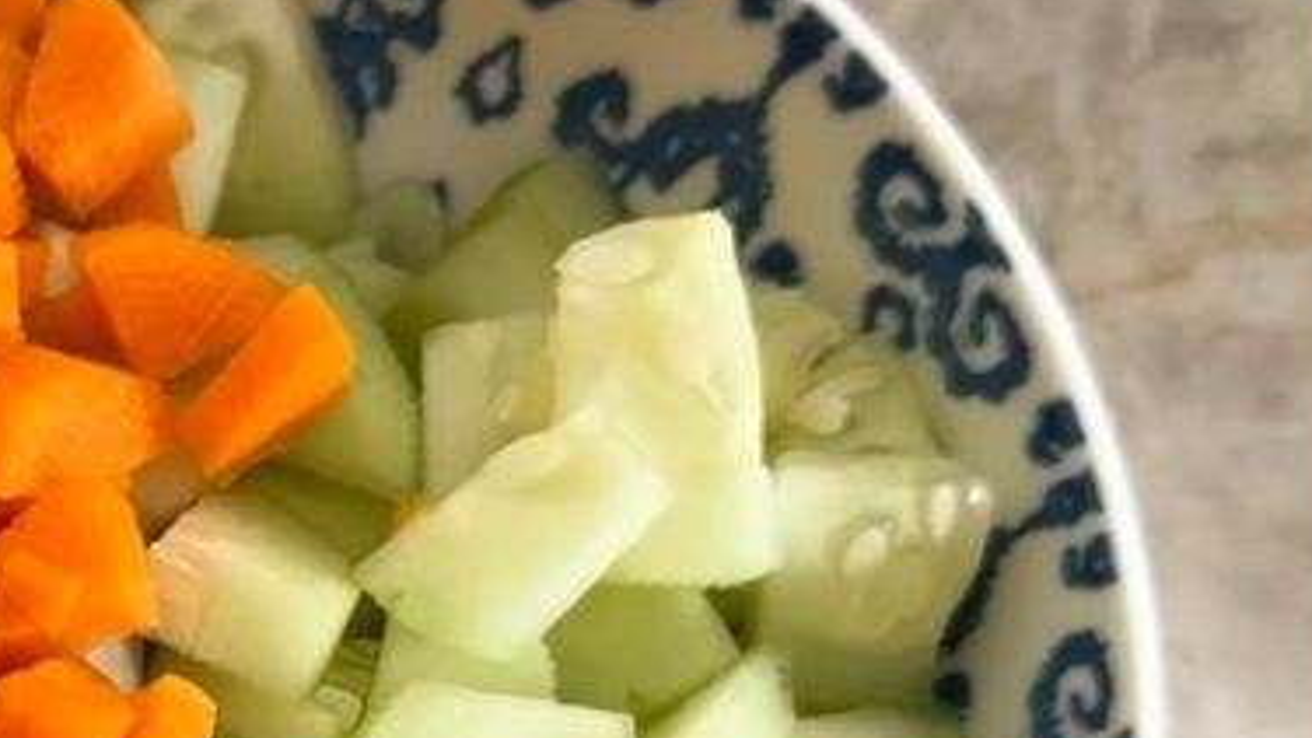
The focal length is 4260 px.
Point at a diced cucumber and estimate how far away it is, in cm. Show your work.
Position in the image: (673, 389)
Endpoints: (628, 222), (718, 585)
Span in pixels = √((718 − 628)² + (585 − 222)²) = 374 px
True span ≈ 2.7 cm
Depth = focal length × true span / span in pixels = 4260 × 2.7 / 374 = 30.8 cm
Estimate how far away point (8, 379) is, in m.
0.312
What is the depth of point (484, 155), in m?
0.352
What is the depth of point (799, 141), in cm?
33.2
